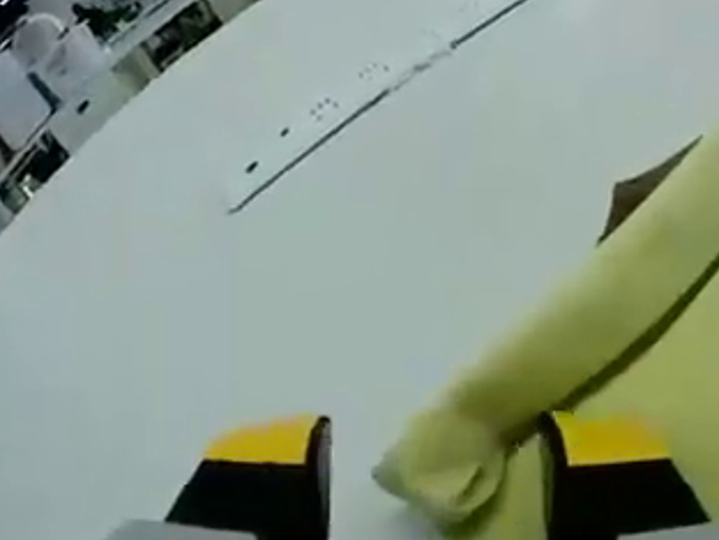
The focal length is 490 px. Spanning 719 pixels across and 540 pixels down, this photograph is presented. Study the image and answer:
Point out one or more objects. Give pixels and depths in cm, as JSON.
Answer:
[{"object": "table", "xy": [247, 273], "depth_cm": 25.1}]

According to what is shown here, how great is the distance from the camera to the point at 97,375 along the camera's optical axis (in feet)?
0.904

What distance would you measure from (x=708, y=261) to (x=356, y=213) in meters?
0.158

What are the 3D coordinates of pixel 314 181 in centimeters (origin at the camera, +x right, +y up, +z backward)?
(-2.6, 4.9, -27.1)

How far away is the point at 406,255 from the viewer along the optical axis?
20.1 cm

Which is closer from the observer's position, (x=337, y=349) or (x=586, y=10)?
(x=337, y=349)

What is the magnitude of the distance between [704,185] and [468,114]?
0.133 m

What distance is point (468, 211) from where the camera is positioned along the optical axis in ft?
0.646

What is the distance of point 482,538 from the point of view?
0.120m

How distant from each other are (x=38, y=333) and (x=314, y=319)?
0.327 meters

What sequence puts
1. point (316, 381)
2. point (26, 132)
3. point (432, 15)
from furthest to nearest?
1. point (26, 132)
2. point (432, 15)
3. point (316, 381)

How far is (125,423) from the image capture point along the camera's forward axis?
9.15 inches

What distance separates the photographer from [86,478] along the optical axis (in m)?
0.225

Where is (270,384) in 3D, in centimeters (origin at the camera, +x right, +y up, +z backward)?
(-3.7, -4.7, -19.7)

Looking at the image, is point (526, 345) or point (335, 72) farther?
point (335, 72)

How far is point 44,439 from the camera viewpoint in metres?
0.273

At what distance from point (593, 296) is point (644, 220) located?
0.102 feet

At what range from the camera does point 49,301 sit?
397 mm
